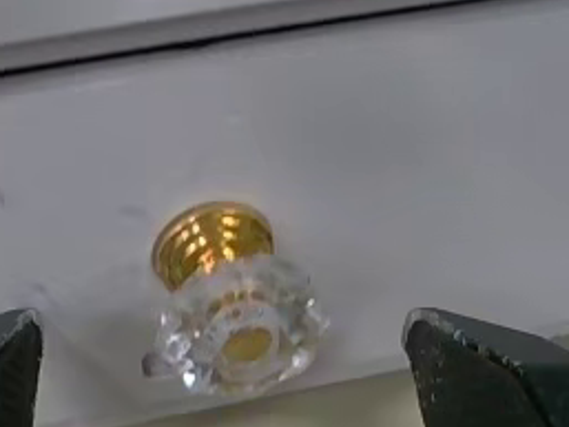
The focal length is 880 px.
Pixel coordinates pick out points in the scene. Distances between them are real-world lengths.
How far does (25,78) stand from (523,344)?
5.5 cm

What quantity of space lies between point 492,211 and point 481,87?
0.060 ft

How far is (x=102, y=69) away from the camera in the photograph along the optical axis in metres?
0.087

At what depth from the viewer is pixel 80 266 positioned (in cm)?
9.9

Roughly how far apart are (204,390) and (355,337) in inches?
0.95

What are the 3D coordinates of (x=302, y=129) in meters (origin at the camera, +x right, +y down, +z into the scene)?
(0.002, -0.009, 0.097)

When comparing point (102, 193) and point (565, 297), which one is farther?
point (565, 297)

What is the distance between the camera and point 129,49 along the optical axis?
0.286 ft

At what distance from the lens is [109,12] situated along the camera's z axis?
0.081 meters

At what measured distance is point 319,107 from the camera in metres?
0.096

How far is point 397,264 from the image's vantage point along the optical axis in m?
0.113

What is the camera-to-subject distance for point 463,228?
0.371ft

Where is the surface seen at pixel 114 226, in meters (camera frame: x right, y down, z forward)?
(-0.019, 0.001, 0.097)

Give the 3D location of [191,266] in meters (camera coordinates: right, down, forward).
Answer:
(-0.011, 0.006, 0.099)

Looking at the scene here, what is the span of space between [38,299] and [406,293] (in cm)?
4.8

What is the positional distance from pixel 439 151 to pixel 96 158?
0.130 feet

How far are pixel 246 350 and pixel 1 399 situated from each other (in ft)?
0.108

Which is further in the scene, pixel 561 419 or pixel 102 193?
pixel 102 193

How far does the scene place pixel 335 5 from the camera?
9.0cm

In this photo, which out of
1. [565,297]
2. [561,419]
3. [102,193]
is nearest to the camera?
[561,419]

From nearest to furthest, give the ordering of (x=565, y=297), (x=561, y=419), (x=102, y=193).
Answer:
(x=561, y=419) < (x=102, y=193) < (x=565, y=297)

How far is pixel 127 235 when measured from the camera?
0.322 ft
